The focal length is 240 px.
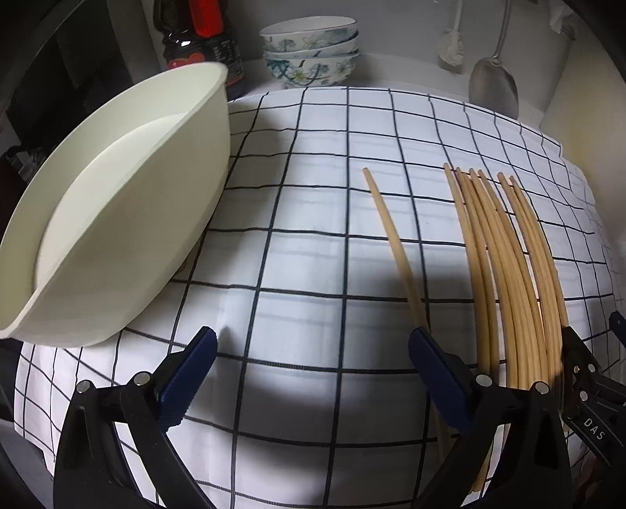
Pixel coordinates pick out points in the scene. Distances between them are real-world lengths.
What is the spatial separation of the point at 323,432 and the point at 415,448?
1.93 inches

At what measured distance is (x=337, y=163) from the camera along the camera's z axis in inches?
6.91

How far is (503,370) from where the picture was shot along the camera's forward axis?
0.320ft

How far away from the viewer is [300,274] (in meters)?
0.13

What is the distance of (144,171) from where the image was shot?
6.9 centimetres

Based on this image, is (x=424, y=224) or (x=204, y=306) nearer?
(x=204, y=306)

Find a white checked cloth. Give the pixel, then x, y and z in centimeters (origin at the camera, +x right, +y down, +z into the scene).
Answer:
(313, 196), at (0.0, -4.5, 15.9)

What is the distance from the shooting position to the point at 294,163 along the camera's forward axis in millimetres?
177

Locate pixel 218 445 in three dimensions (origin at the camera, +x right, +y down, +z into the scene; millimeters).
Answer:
(-48, 92, 88)

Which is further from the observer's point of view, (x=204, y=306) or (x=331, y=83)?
(x=331, y=83)

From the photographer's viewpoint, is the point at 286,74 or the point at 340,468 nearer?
the point at 340,468

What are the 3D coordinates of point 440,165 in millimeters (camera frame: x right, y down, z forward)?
(110, -83, 175)

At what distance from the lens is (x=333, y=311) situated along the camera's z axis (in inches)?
4.84

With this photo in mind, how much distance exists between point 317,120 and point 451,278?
18.2cm

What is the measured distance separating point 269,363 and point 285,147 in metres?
0.17

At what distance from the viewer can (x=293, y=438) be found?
0.09 meters

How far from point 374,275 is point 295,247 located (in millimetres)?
48

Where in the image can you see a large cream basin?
(110,219)

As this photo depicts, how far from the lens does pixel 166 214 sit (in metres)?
0.09
